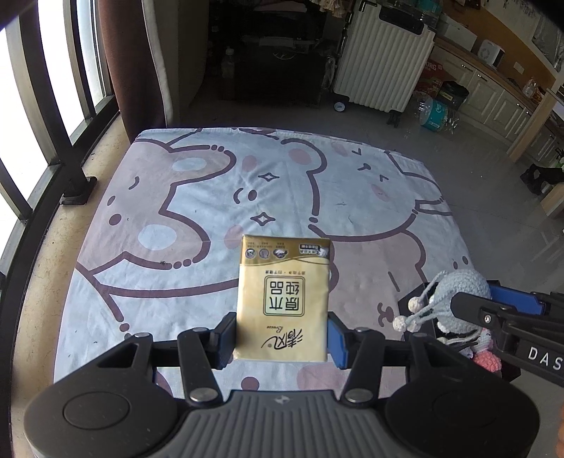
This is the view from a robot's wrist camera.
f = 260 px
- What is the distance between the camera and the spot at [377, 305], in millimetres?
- The depth is 362 millimetres.
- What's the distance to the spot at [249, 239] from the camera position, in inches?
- 6.1 inches or so.
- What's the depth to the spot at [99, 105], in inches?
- Depth: 18.6 inches.
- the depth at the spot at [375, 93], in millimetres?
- About 929 millimetres from the camera.
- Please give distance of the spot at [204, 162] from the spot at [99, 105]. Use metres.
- I get 0.384 metres.
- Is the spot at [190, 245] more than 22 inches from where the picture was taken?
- no
